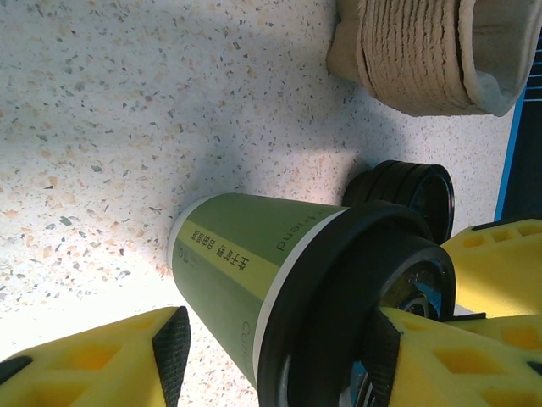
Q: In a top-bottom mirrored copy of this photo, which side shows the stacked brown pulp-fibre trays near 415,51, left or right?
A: right
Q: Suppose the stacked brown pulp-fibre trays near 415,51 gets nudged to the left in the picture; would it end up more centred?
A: yes
